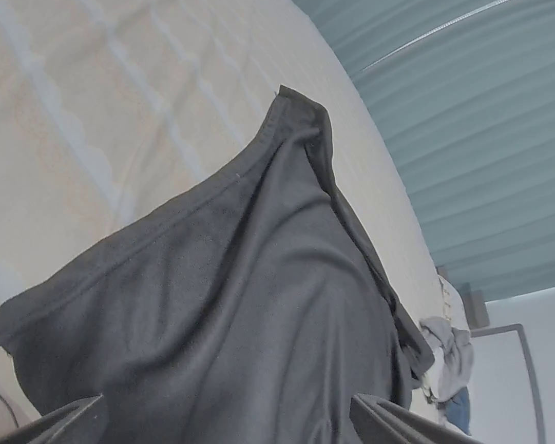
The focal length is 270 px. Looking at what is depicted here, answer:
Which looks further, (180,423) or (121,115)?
(121,115)

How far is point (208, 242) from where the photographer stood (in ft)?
0.540

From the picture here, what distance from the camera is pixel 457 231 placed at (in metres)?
1.572

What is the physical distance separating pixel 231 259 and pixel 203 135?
10.5cm

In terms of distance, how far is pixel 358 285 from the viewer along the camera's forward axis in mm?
348

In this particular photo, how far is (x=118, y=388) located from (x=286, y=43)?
0.660 meters

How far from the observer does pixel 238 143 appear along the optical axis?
243mm

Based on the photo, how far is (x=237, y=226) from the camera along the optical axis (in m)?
0.192

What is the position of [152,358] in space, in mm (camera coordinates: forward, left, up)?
(109, 60, -66)

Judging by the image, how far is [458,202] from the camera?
150.4 cm

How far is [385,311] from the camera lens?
0.409 meters

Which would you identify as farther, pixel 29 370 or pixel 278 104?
pixel 278 104

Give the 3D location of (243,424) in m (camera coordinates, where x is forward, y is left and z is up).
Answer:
(0.135, 0.017, -0.125)

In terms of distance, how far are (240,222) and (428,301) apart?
0.921m

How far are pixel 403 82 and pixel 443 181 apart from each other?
0.595 meters

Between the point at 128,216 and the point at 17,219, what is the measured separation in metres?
0.058

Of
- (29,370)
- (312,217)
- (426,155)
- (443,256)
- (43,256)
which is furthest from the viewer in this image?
(443,256)

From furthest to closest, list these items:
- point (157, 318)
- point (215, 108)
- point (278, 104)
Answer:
1. point (278, 104)
2. point (215, 108)
3. point (157, 318)

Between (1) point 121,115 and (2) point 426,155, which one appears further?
(2) point 426,155

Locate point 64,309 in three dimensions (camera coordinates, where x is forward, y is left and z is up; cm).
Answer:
(8.7, 9.1, -3.5)

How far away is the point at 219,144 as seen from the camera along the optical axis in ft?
0.723

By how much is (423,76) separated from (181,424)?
69.16 inches

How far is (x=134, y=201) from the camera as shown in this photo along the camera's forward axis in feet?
0.455
